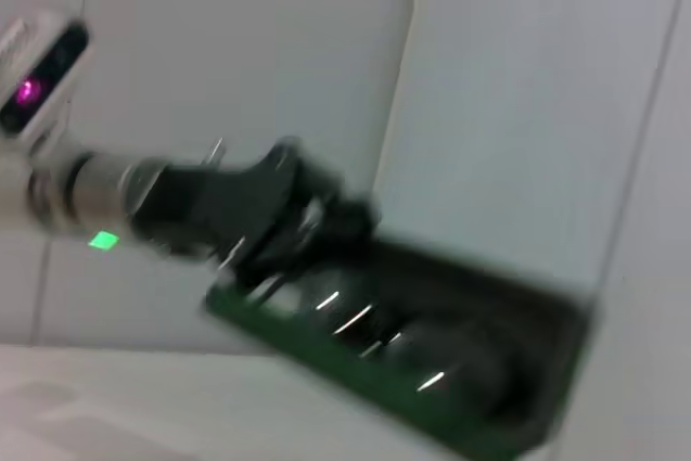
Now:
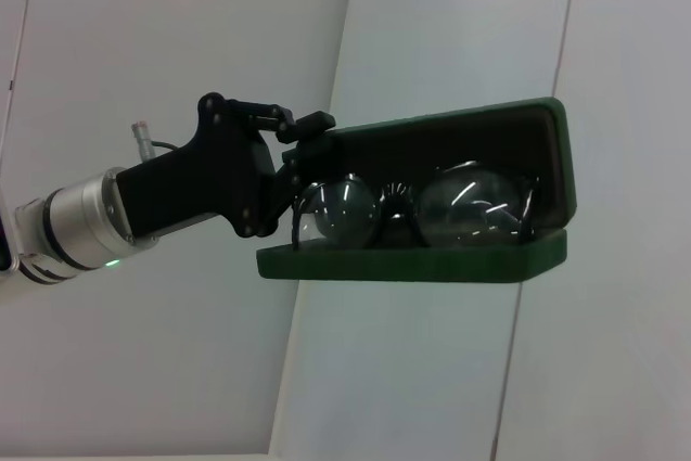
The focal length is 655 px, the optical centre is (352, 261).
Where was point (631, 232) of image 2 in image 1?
out of view
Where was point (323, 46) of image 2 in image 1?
out of view
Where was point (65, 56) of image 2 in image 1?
out of view
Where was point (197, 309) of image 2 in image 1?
hidden
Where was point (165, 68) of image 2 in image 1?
out of view
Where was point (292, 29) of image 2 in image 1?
out of view
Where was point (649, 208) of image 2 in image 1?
out of view
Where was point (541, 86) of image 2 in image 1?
out of view
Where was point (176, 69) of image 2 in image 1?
out of view
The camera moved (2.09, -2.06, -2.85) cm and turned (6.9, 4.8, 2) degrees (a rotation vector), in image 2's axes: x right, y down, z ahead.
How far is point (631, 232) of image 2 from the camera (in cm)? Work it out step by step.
Match in image 1: out of view, so can't triangulate
Estimated depth ~ 50.8 cm
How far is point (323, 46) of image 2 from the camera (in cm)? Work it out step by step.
Match in image 1: out of view, so can't triangulate
Estimated depth ~ 91.4 cm
